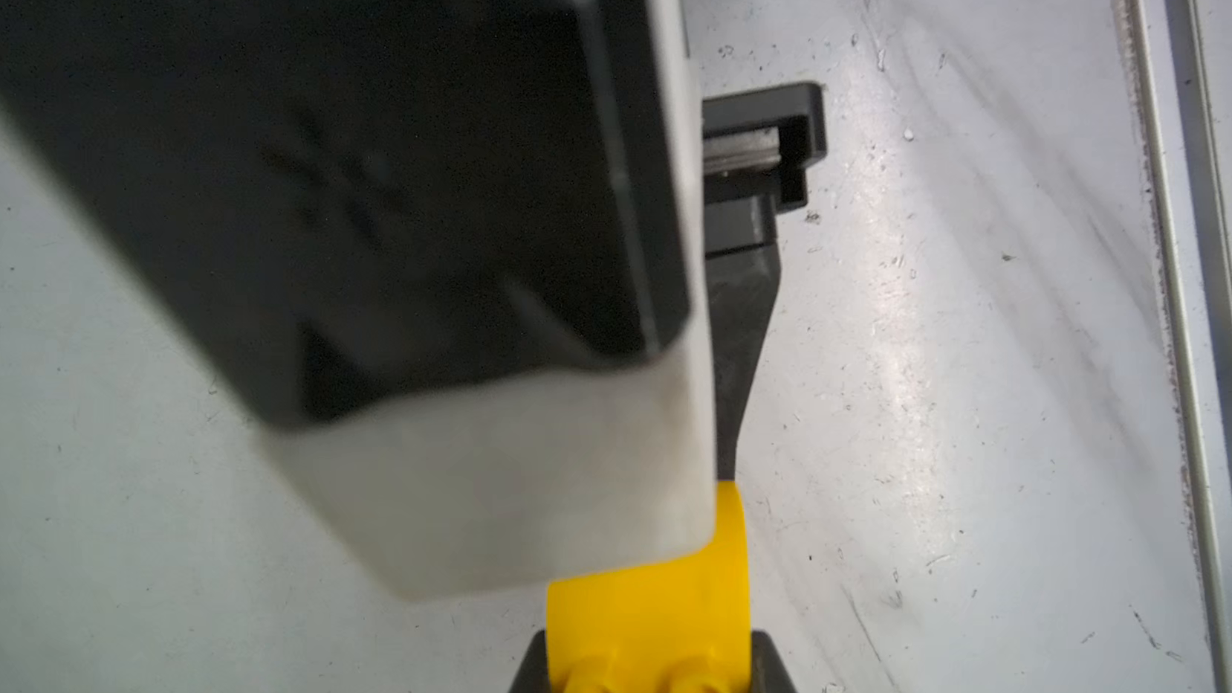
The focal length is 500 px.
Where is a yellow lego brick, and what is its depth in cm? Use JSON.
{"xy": [647, 631], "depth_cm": 7.5}
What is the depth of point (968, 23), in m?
0.170
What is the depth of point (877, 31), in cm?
17.0
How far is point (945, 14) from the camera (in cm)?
17.0
